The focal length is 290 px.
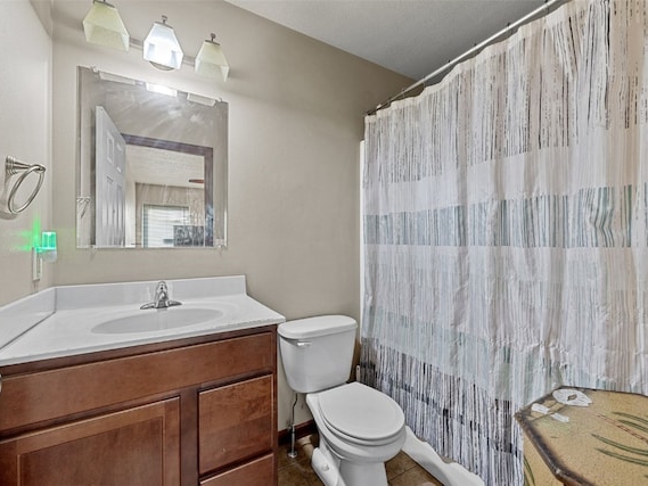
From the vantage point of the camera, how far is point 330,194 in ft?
6.47

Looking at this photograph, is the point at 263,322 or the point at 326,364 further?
the point at 326,364

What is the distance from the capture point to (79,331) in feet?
3.07

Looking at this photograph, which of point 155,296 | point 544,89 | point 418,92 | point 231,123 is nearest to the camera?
point 544,89

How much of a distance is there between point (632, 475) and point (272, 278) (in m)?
1.47

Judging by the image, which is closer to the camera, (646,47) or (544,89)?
(646,47)

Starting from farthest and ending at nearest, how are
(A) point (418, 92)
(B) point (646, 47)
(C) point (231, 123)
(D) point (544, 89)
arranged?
(A) point (418, 92) > (C) point (231, 123) > (D) point (544, 89) > (B) point (646, 47)

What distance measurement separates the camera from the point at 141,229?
4.52 ft

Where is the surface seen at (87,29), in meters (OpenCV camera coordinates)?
(-1.02, -0.92, 1.22)

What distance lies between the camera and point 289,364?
1580mm

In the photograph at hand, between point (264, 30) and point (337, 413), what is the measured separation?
211 cm

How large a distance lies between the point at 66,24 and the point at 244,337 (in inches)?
60.0

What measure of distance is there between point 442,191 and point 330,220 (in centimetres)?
73

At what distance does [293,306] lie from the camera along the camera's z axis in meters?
1.79

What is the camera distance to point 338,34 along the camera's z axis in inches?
73.0

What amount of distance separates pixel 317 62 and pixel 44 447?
2.18 m

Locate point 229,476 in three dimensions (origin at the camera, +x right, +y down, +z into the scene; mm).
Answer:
(-338, 830, 1034)

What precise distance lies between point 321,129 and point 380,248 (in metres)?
0.87

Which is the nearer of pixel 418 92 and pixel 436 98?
pixel 436 98

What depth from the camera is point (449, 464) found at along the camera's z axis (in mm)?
1472

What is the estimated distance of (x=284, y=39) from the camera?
1772mm

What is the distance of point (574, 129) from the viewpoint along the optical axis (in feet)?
3.45

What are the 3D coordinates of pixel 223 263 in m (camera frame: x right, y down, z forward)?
(-0.55, 0.11, 1.57)
